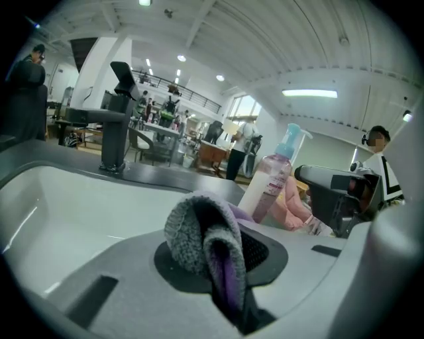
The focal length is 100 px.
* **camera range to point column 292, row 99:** 2.16 metres
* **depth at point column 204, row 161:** 2.61 metres
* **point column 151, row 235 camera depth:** 0.11 metres
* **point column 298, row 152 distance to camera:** 2.93 metres
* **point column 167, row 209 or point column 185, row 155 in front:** point column 167, row 209
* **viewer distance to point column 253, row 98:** 2.69 metres
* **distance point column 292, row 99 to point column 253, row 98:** 1.18 metres
